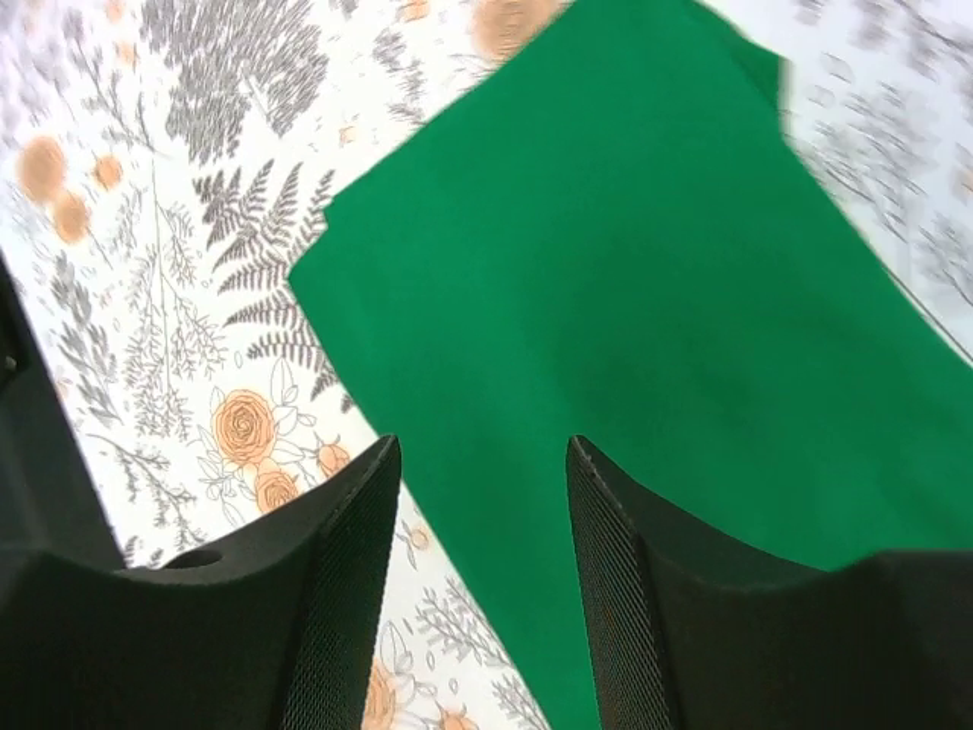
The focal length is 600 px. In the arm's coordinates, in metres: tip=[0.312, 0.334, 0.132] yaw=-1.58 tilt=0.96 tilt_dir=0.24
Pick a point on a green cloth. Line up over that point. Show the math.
Green cloth: at (599, 254)
Going straight down, the gripper lands at: (563, 429)
Error right in the picture ≈ 0.014 m
Error up in the picture ≈ 0.067 m
Picture right, in the arm's axes = (cos(yaw), sin(yaw)) = (cos(-1.58), sin(-1.58)) = (-0.009, -1.000)
Picture up, in the arm's axes = (-sin(yaw), cos(yaw)) = (1.000, -0.009)
Move = error right × picture right + error up × picture up = 0.014 × (-0.009, -1.000) + 0.067 × (1.000, -0.009) = (0.067, -0.015) m
Goal = tip + move = (0.312, 0.334) + (0.067, -0.015) = (0.379, 0.319) m
Length of the move = √(0.067² + (-0.015)²) = 0.069 m
Lined up already (within 0.02 m)? 0.069 ≥ 0.02, so no
